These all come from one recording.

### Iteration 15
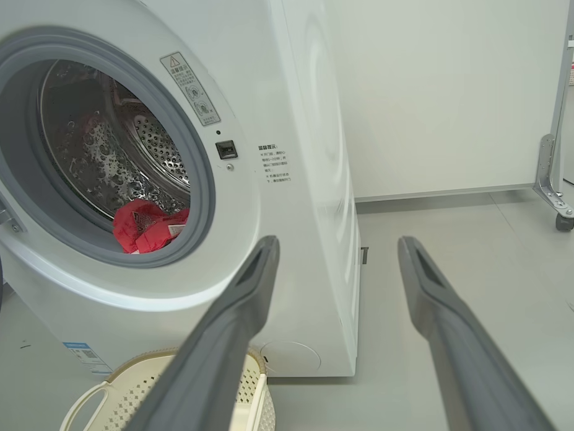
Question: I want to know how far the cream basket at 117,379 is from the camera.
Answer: About 49.0 centimeters

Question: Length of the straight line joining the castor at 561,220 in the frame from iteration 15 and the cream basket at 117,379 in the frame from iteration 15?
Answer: About 98.6 centimeters

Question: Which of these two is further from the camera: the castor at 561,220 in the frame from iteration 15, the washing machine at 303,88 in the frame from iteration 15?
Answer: The castor


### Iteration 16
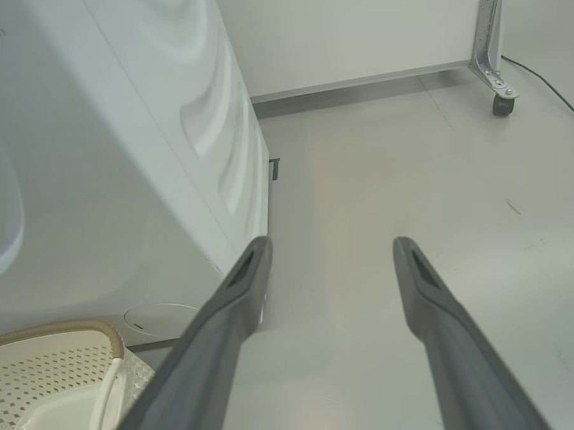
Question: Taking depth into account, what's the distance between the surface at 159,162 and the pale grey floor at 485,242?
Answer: About 45.1 centimeters

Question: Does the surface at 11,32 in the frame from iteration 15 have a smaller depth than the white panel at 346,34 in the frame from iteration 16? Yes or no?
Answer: Yes

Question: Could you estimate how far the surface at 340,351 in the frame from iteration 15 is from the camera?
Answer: About 45.9 centimeters


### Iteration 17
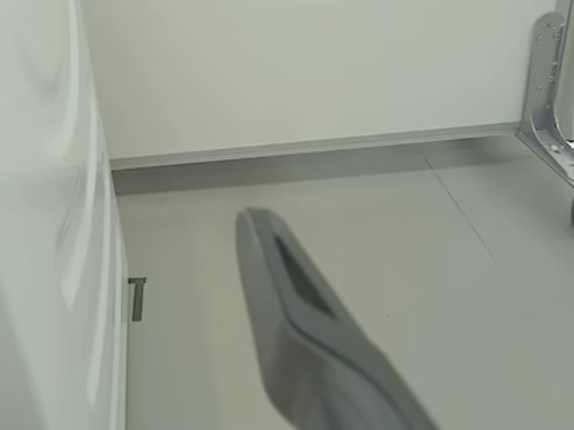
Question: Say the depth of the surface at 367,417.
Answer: About 7.3 centimeters

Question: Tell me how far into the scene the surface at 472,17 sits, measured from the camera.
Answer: About 84.7 centimeters

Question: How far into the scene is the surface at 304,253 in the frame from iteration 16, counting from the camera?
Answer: About 50.9 centimeters

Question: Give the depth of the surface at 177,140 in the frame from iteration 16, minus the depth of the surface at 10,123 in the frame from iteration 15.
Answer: -13.3 centimeters

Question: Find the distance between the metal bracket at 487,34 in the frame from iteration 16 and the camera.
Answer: About 65.8 centimeters

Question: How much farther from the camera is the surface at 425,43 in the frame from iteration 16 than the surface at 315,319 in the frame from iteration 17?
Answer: 59.3 centimeters

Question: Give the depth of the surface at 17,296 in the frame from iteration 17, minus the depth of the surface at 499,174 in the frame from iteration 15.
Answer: -53.2 centimeters

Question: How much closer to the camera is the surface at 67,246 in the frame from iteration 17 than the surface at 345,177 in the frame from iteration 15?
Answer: 20.3 centimeters

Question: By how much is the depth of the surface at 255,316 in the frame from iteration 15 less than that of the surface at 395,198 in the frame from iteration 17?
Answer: 83.6 centimeters

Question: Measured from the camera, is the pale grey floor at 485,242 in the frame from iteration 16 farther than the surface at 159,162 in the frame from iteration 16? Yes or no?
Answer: Yes

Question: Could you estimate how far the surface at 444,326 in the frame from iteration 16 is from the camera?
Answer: About 6.6 centimeters

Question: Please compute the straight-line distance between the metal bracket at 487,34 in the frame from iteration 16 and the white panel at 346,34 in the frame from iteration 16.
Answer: About 32.9 centimeters

